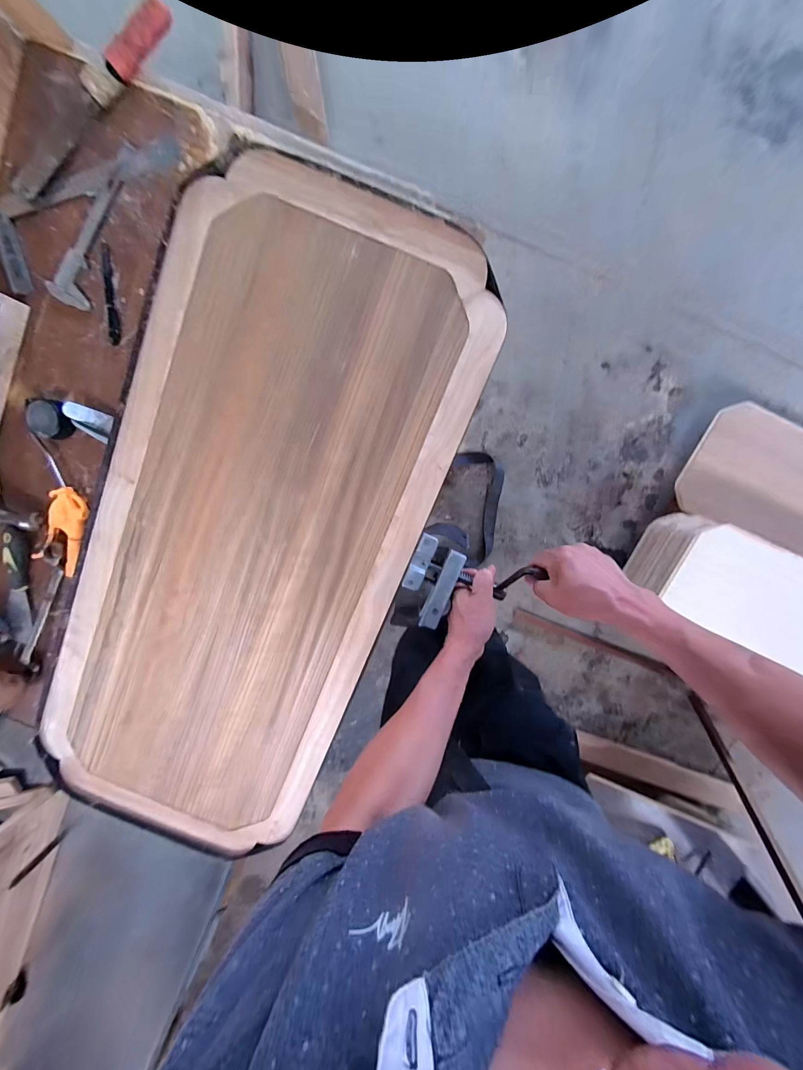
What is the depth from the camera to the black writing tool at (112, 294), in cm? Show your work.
Opposite edges: (105, 241), (116, 346)
Actual size parallel to the image plane ≈ 15.2 cm
Size in the image = √((116 − 105)² + (346 − 241)²) = 106 px
Focal length ≈ 350 px
Distance from the camera = focal length × actual size ÷ size in the image = 350 × 15.2 ÷ 106 = 50.2 cm
